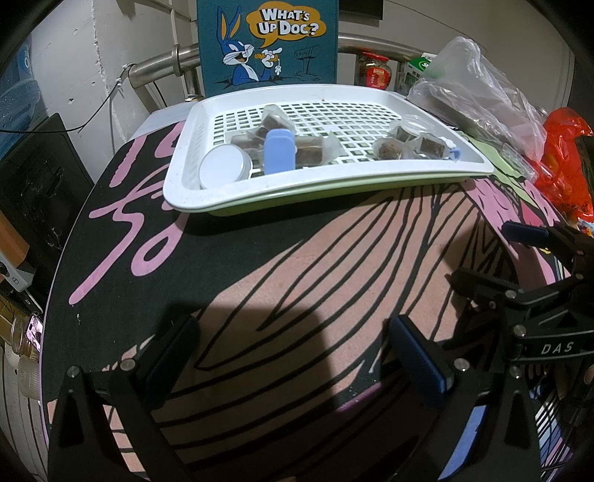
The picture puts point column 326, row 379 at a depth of 4 in.
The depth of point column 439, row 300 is 5 in.
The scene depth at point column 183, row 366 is 3 in.
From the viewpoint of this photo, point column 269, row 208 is 6 in away.
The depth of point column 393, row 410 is 3 in.
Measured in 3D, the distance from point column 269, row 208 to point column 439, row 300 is 5 in.
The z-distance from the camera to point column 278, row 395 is 4 in.
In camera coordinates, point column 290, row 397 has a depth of 4 in.
